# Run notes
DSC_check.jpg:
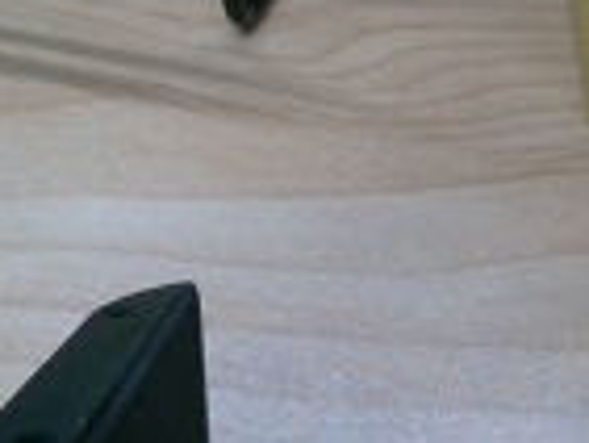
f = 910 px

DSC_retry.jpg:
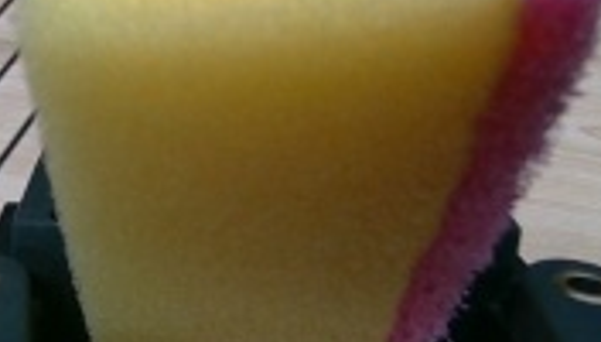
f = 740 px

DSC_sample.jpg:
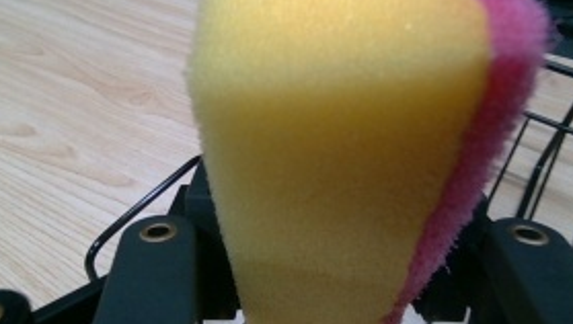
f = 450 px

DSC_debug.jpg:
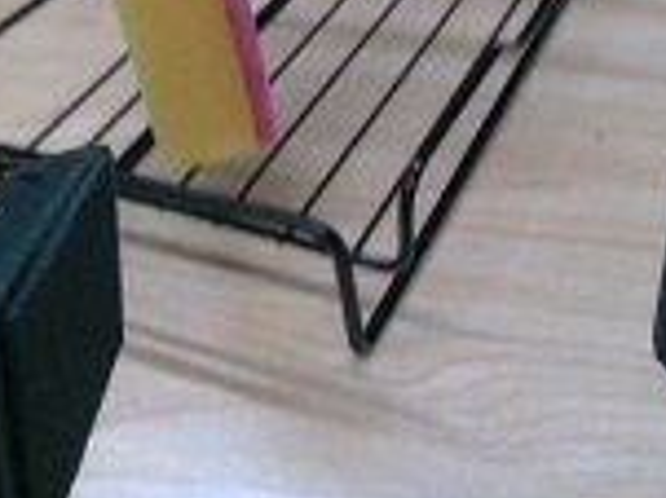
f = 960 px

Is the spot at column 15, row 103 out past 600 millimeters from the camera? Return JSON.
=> {"value": false}
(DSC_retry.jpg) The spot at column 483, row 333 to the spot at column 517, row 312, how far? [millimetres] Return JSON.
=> {"value_mm": 8}
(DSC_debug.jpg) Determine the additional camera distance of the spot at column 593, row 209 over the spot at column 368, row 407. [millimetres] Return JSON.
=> {"value_mm": 35}
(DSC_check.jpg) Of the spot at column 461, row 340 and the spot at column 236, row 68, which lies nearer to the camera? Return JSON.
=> {"value": "spot at column 461, row 340"}
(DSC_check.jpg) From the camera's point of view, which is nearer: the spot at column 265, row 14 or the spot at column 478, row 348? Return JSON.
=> {"value": "spot at column 478, row 348"}
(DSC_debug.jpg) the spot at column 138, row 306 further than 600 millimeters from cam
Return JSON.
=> {"value": false}
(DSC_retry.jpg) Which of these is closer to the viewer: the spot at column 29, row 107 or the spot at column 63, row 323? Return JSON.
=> {"value": "spot at column 63, row 323"}
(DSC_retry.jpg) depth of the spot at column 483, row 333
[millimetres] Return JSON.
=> {"value_mm": 85}
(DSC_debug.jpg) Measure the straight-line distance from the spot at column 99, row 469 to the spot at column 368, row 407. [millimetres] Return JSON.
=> {"value_mm": 65}
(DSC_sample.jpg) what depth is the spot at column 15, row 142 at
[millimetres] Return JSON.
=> {"value_mm": 273}
